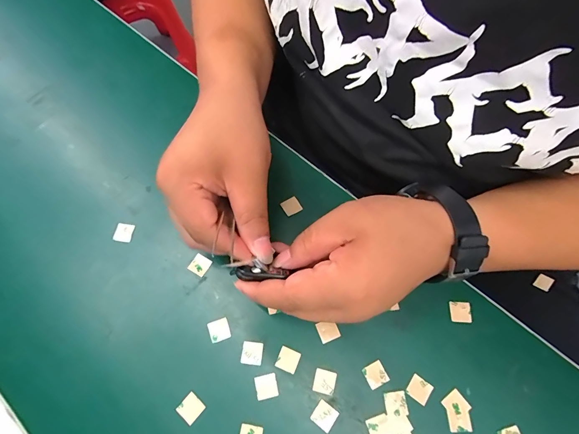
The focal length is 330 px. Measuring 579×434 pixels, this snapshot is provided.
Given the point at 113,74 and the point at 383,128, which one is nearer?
the point at 383,128

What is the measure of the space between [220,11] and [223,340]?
0.889 ft

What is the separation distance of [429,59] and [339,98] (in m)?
0.081

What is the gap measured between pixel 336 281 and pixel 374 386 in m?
0.105

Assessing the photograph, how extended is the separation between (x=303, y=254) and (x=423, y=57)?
155 mm

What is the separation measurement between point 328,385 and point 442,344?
0.094 meters

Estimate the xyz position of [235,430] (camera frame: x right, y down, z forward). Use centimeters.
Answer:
(-3.8, 15.0, 22.9)

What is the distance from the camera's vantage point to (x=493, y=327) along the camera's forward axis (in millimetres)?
257

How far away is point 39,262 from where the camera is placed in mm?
285

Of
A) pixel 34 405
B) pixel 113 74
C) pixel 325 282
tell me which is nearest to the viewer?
pixel 325 282

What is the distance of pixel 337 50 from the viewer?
0.251 meters

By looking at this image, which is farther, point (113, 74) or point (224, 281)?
point (113, 74)

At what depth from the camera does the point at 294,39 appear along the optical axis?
272 millimetres

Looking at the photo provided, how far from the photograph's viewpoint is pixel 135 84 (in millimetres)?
361

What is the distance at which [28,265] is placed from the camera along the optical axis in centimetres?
28.3

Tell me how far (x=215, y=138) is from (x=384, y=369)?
207 mm

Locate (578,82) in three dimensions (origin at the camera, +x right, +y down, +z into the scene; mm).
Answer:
(159, -74, 179)

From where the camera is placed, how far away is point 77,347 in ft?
0.841

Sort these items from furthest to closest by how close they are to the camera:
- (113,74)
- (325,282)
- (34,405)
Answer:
(113,74) → (34,405) → (325,282)

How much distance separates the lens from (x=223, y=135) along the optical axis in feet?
0.725

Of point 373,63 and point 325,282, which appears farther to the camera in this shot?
point 373,63

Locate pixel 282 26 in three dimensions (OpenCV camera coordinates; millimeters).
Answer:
(-6, -158, 270)

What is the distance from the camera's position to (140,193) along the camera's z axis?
302 mm
